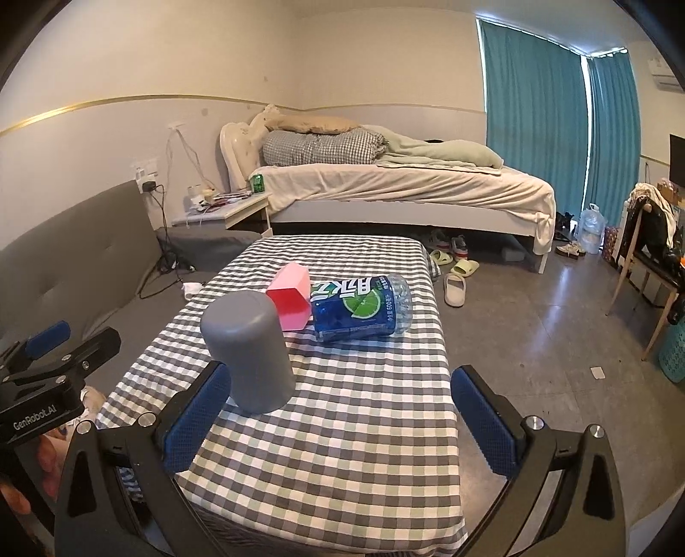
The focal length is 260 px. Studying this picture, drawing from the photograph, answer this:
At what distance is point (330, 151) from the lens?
156.0 cm

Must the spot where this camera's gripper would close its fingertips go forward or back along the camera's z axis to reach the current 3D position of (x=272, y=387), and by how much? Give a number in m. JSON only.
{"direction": "forward", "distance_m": 0.088}

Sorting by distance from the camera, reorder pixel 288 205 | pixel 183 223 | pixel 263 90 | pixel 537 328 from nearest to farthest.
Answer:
pixel 537 328
pixel 183 223
pixel 288 205
pixel 263 90

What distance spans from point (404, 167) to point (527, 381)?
4.180 ft

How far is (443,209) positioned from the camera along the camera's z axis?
4.561ft

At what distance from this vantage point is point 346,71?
2.250m

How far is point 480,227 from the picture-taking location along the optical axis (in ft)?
4.531

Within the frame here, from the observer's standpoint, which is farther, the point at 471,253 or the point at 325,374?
the point at 471,253

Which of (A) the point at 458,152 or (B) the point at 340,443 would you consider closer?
(B) the point at 340,443

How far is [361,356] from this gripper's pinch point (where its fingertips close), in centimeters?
16.8

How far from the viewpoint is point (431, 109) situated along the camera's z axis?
90.32 inches

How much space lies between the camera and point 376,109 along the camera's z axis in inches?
95.16

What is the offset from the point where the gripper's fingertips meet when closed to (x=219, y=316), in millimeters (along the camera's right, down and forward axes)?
(-100, -13, 69)

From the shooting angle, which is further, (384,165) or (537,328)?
(384,165)

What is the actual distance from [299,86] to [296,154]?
5.467 ft

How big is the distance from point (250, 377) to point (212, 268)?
0.895 m

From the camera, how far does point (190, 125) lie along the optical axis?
116.0cm

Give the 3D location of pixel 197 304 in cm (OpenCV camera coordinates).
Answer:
(-24.1, 2.8, 39.7)

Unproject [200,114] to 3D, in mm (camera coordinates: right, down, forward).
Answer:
(-878, -1079, 1206)

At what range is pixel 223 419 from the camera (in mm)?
216

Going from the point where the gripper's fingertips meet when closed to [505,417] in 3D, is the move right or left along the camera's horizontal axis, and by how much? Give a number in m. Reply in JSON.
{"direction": "right", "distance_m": 0.051}

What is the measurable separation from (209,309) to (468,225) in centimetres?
151.9

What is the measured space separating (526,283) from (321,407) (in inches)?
63.77

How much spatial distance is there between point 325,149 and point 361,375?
1.648 m

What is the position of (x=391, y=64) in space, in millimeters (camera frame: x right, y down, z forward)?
(565, -2477, 2119)

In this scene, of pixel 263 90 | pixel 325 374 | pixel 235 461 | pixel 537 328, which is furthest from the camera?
pixel 263 90

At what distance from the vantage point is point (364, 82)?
2.289m
